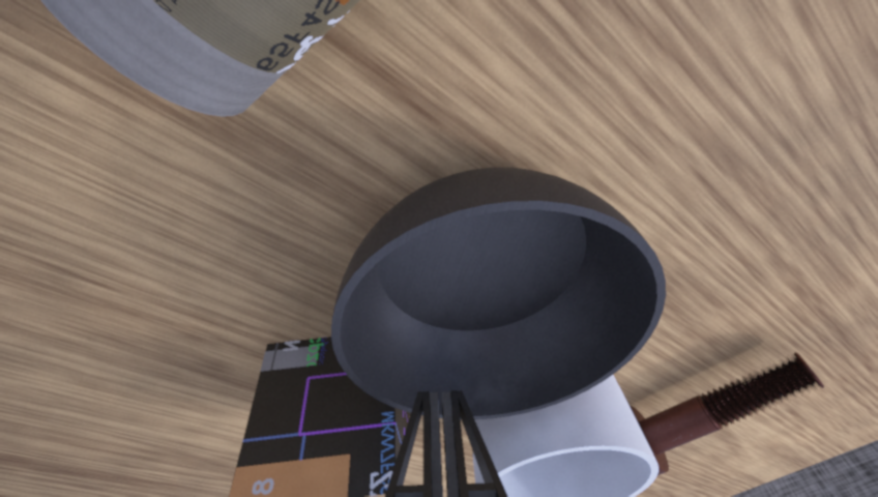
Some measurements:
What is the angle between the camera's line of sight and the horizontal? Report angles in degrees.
Roughly 49°
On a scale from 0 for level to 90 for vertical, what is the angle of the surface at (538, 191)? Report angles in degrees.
Roughly 86°
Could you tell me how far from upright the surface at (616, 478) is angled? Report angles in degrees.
Roughly 2°
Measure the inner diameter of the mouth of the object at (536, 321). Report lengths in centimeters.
Roughly 10.3 cm
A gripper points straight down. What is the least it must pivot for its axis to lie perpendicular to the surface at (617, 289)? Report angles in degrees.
Roughly 72°
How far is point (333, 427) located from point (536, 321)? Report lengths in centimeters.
Roughly 9.4 cm
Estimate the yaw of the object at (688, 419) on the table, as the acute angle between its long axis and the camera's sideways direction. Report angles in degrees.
Roughly 43°
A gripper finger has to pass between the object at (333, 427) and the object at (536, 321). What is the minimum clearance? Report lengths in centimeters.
Roughly 0.4 cm
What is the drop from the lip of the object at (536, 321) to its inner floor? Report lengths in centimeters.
Roughly 3.5 cm
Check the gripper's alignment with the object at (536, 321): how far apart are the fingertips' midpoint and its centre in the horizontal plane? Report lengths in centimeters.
Roughly 3.0 cm
